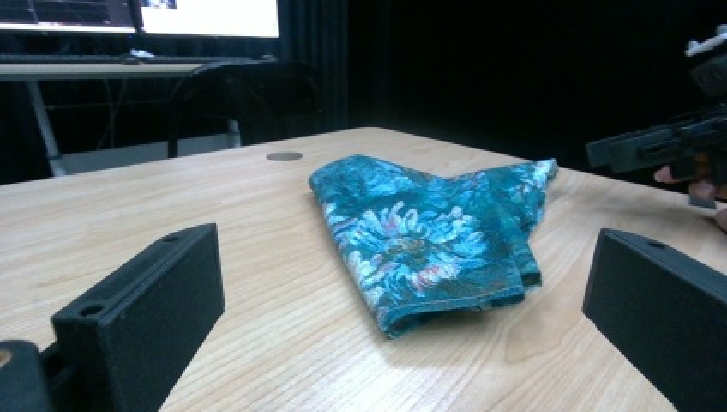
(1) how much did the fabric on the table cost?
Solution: i can't tell what it cost from a photo.
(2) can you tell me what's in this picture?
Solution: a crumpled teal cloth with a flower pattern lies on a light wooden table between two black gripper jaws, with another gripper-like device at the right and a desk with a lit screen in the background.
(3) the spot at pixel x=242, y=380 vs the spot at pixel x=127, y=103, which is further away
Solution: spot at pixel x=127, y=103
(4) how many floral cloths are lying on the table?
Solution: there's one floral cloth on the table.
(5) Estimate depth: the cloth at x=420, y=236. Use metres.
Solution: 0.248
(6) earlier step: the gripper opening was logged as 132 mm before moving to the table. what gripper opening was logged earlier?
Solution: 132 mm
